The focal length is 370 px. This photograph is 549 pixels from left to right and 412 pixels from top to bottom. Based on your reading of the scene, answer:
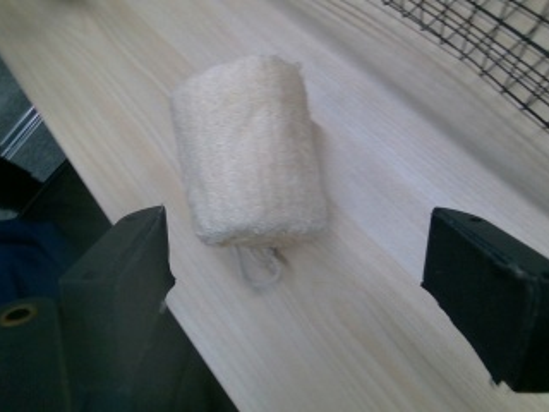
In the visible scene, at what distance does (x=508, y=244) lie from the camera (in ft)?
0.261

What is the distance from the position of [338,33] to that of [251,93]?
0.304ft

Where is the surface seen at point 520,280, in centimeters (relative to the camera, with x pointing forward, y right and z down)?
(6.9, 4.5, 1.4)

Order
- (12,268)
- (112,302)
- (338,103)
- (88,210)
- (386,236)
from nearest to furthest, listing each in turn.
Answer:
(112,302), (386,236), (338,103), (12,268), (88,210)

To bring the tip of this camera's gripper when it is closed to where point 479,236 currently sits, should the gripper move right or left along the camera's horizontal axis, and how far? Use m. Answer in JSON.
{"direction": "right", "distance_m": 0.040}

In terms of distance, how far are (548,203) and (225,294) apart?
0.160 m

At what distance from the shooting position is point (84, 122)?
0.265 m

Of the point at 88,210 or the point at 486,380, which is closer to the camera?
the point at 486,380

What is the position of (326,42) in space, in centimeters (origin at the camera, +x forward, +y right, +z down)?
(21.7, 3.0, -9.6)

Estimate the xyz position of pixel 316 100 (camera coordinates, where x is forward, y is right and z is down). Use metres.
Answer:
(0.212, 0.024, -0.060)

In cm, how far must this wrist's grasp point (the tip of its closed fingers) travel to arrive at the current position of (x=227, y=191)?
4.6

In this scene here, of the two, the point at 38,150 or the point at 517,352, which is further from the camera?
the point at 38,150

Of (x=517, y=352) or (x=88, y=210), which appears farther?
(x=88, y=210)

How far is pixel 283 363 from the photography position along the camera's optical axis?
0.186 m

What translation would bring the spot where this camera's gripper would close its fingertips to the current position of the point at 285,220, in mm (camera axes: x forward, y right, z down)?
(38, -1, -1)

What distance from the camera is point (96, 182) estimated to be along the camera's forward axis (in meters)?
0.248

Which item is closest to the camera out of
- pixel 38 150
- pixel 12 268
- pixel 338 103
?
pixel 338 103

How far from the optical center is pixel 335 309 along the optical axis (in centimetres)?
18.4

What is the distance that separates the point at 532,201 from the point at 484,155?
29 millimetres

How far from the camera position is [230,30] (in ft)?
0.792

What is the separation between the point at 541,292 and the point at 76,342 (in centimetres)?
8.3

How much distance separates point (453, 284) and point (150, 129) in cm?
21.0

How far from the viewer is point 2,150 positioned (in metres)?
1.319

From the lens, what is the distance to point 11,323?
59 mm

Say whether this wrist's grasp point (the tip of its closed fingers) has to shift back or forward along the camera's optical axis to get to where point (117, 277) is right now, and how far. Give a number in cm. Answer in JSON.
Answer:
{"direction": "back", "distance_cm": 4.6}

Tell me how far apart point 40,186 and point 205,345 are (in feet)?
1.436

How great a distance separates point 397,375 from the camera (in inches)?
6.70
